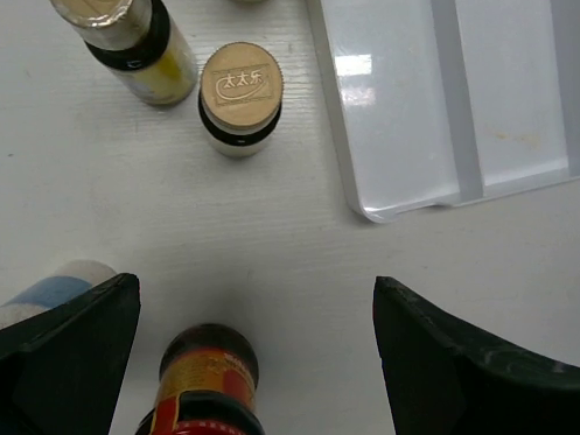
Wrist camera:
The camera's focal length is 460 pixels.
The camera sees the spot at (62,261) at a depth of 297 millimeters.
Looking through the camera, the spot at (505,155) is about 322 millimeters away.
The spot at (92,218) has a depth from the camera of 296 millimeters.
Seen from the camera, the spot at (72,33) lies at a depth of 281 millimeters.
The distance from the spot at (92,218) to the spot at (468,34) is 275 millimeters.
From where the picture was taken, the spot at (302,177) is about 310 millimeters away.
